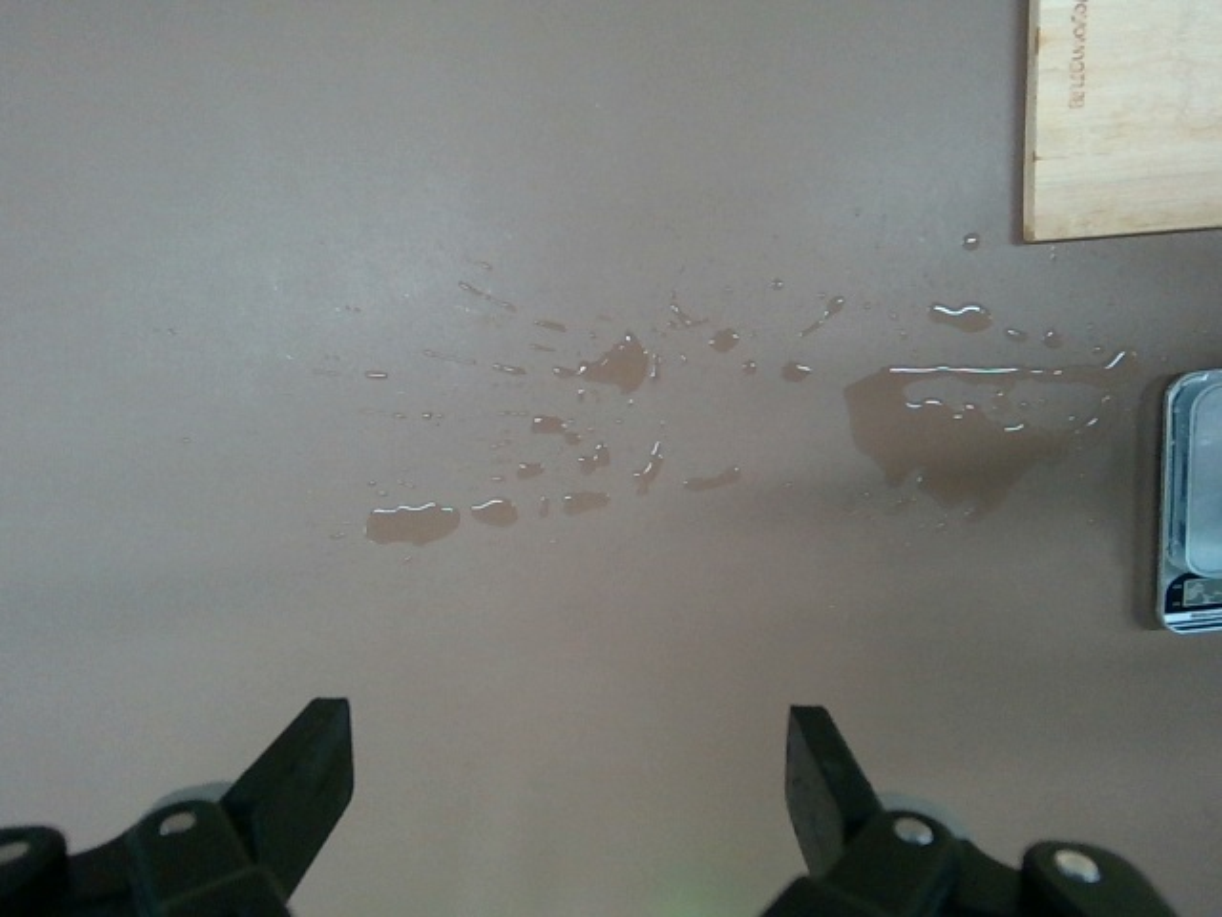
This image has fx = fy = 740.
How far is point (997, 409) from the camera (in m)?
0.553
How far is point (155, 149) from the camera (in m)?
0.512
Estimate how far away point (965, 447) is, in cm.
55.9
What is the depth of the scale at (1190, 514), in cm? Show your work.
Actual size ≈ 20.3 cm
Opposite edges: (1190, 373), (1190, 633)
Size in the image = 633 − 373 = 260 px
Distance from the camera = focal length × actual size ÷ size in the image = 740 × 20.3 ÷ 260 = 57.8 cm
